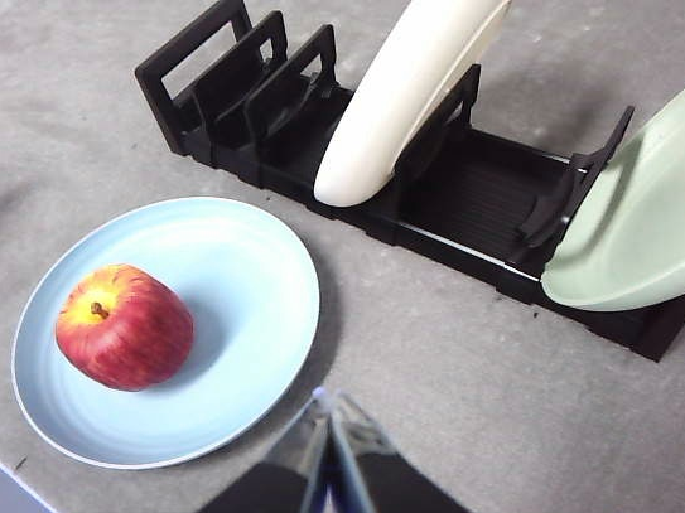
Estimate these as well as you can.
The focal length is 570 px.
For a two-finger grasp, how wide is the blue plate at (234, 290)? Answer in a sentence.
The width of the blue plate at (234, 290) is 197 millimeters.
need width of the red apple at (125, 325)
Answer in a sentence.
The real-world width of the red apple at (125, 325) is close to 76 millimeters.
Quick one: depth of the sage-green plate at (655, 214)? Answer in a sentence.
The distance from the camera to the sage-green plate at (655, 214) is 335 millimeters.
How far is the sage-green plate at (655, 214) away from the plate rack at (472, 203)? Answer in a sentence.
The direct distance between the sage-green plate at (655, 214) and the plate rack at (472, 203) works out to 117 millimeters.
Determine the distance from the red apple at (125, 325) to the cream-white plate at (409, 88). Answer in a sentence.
Going straight from the red apple at (125, 325) to the cream-white plate at (409, 88) covers 191 millimeters.
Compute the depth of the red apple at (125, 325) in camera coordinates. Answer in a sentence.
The depth of the red apple at (125, 325) is 310 millimeters.
